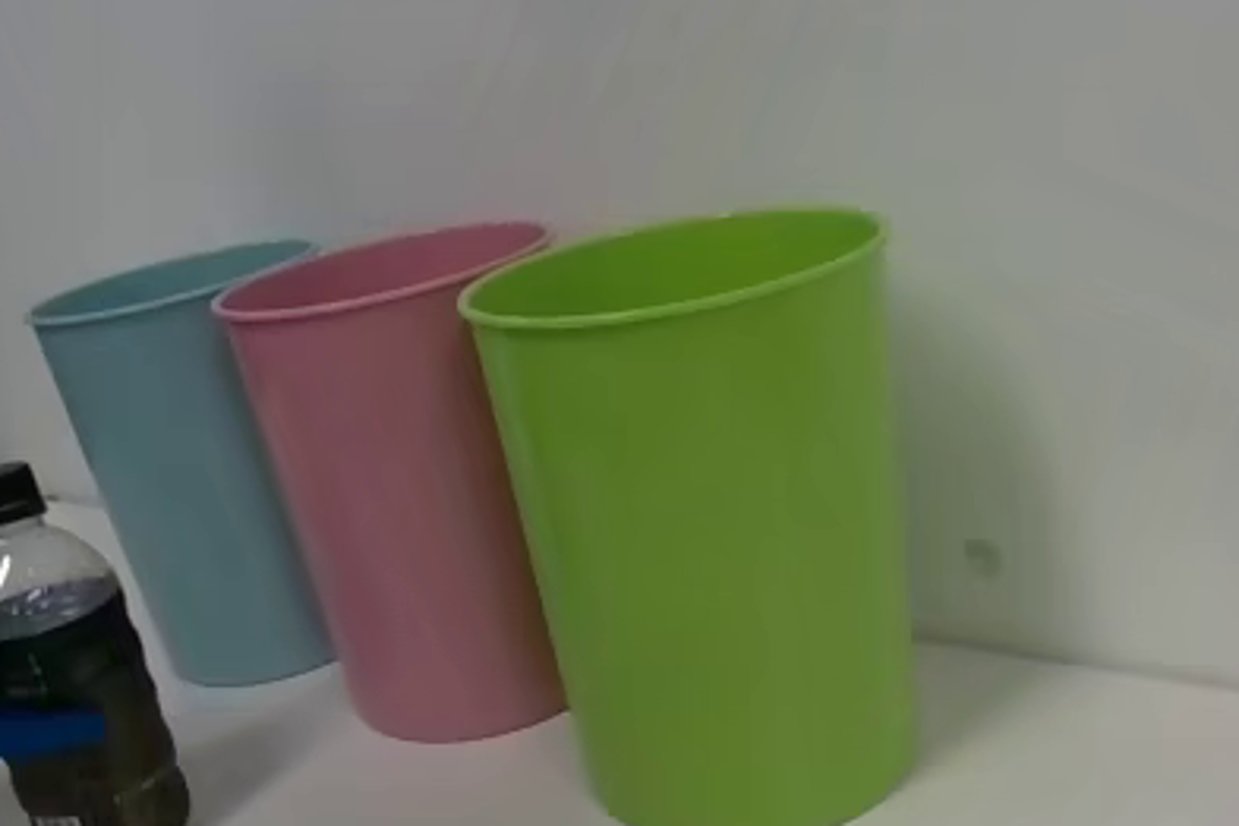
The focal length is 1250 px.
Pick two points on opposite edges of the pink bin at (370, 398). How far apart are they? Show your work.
Real size ≈ 26.1 cm
Opposite edges: (380, 241), (397, 735)
Size in pixels = √((397 - 380)² + (735 - 241)²) = 494 px
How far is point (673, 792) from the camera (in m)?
0.500
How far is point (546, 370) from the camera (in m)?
0.429
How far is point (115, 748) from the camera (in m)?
0.541
